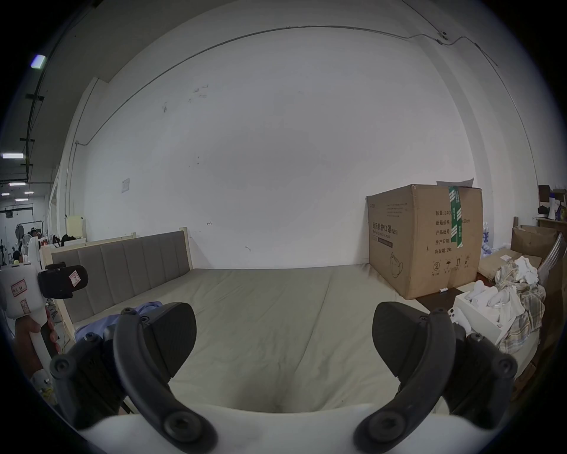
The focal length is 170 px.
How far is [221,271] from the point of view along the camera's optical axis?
1268 millimetres

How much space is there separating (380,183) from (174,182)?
1816 mm

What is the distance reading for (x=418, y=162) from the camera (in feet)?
3.37

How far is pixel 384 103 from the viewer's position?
1.02 meters

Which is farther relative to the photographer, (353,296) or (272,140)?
(272,140)

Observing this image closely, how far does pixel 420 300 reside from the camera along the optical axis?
0.53m

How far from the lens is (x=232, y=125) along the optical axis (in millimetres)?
1253

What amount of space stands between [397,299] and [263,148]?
1.32m

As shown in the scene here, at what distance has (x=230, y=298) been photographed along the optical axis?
2.582ft

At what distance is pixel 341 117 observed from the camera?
1.11 metres

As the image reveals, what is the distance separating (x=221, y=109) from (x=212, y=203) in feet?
2.98

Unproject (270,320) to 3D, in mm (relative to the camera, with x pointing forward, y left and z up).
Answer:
(589, 48, -365)

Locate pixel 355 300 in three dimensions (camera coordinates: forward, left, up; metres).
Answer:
(0.665, -0.328, -0.330)

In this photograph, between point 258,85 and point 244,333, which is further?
point 258,85

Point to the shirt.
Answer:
[92,326]

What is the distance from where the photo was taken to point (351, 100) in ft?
3.52

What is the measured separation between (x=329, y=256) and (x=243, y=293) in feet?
2.25

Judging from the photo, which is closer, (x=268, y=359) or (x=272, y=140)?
(x=268, y=359)
